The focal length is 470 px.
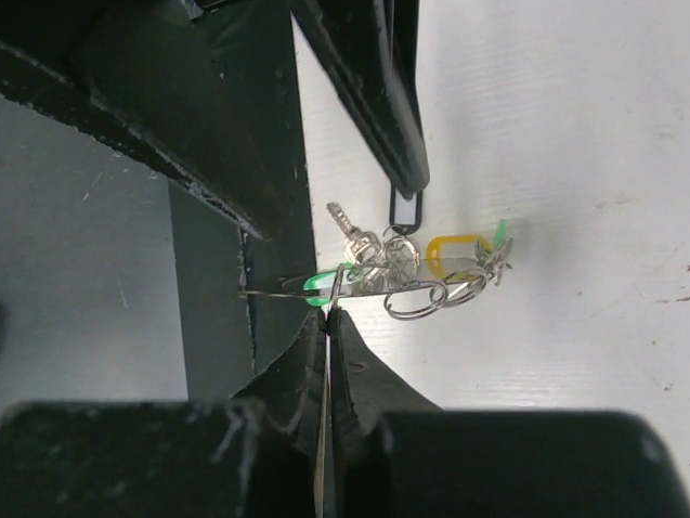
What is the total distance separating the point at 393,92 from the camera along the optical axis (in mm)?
113

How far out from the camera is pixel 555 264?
29.6 cm

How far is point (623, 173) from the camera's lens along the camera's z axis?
0.283 meters

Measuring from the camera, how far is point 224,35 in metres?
0.372

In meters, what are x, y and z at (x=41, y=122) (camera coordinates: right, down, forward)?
(-0.294, -0.132, 0.443)

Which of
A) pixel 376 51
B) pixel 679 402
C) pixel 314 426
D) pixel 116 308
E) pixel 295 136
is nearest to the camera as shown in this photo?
pixel 314 426

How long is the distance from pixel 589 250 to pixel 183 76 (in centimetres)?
25.9

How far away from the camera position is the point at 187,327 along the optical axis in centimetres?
39.1

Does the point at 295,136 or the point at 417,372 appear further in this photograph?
the point at 295,136

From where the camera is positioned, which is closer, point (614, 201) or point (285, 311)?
point (614, 201)

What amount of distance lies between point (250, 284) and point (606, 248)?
24.9 cm

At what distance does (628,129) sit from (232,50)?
0.944 feet

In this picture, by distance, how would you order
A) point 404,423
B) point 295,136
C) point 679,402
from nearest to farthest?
point 404,423 → point 679,402 → point 295,136

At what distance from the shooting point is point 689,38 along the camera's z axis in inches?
10.66

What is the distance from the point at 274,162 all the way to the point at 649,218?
254 millimetres

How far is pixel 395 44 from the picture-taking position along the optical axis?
0.120 metres

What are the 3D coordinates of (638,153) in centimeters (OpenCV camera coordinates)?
(17.4, -6.3, 28.0)

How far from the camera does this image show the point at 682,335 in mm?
274

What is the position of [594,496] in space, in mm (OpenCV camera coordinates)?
(16, 15, 29)

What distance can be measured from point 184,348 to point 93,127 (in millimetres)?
316

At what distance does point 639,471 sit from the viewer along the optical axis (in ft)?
0.100

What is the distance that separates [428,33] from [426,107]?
5.1 cm

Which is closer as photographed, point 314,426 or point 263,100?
point 314,426
